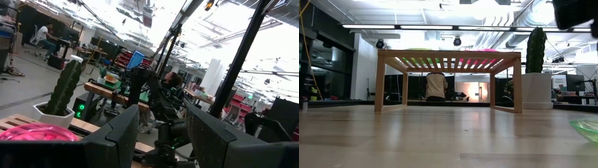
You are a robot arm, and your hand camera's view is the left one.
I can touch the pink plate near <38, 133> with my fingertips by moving 0.294 m left, 0.187 m down and 0.215 m forward.
